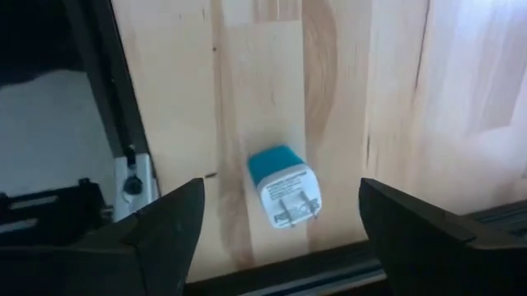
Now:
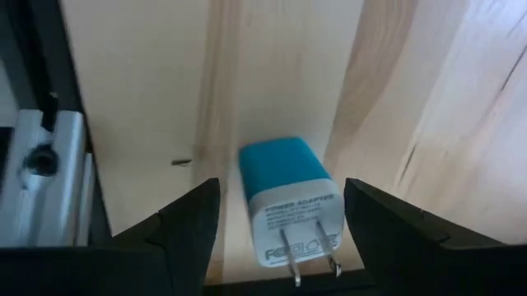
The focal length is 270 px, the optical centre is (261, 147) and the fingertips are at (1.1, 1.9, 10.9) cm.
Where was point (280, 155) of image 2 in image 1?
[273, 157]
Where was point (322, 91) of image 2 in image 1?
[292, 112]
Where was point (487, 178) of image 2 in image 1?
[434, 148]
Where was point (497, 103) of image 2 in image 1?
[417, 95]
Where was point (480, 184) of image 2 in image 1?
[431, 154]
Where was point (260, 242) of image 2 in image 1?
[269, 210]
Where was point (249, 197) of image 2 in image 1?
[257, 185]
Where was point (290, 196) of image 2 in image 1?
[279, 177]
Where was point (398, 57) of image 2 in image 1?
[335, 81]
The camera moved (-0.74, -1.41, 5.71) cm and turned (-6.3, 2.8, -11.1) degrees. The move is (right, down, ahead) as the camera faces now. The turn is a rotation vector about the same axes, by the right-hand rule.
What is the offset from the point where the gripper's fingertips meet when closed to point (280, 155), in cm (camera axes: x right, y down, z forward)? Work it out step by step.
Same point in image 1: (273, 157)
Lens distortion: small
Corrected for the turn = (273, 157) rotated by (6.3, -2.8, 11.1) degrees = (261, 128)
Parallax in y = 128 - 155 = -27 px
Pixels from centre = 128 - 147 = -19 px
Depth = (focal length × move down - pixels from centre × move ahead) / parallax = (270 × (-1.41) - (-19) × 5.71) / (-27) = (-380.7 - (-108.49)) / (-27) = -272.21 / (-27) = 10.1 cm
Right of the camera = (x - centre x) × depth / focal length = (280 - 261) × 10.1 / 270 = 0.7 cm
Down from the camera = (y - centre y) × depth / focal length = (155 - 147) × 10.1 / 270 = 0.3 cm
From the fingertips = (right, down, depth) - fingertips = (0.7, 0.3, 10.1) - (1.1, 1.9, 10.9) = (-0.4, -1.6, -0.8) cm
Is that point where the fingertips would close? maybe
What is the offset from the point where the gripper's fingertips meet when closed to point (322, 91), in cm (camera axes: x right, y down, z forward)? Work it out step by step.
Same point in image 1: (292, 112)
Lens distortion: small
Corrected for the turn = (292, 112) rotated by (6.3, -2.8, 11.1) degrees = (288, 87)
Parallax in x = 288 - 322 = -34 px
Pixels from centre = 288 - 261 = 27 px
Depth = (focal length × move right - pixels from centre × move ahead) / parallax = (270 × (-0.74) - 27 × 5.71) / (-34) = (-199.8 - 154.17) / (-34) = -353.97 / (-34) = 10.4 cm
Right of the camera = (x - centre x) × depth / focal length = (322 - 261) × 10.4 / 270 = 2.3 cm
Down from the camera = (y - centre y) × depth / focal length = (91 - 147) × 10.4 / 270 = -2.2 cm
From the fingertips = (right, down, depth) - fingertips = (2.3, -2.2, 10.4) - (1.1, 1.9, 10.9) = (1.2, -4.1, -0.5) cm
Is that point where the fingertips would close? no
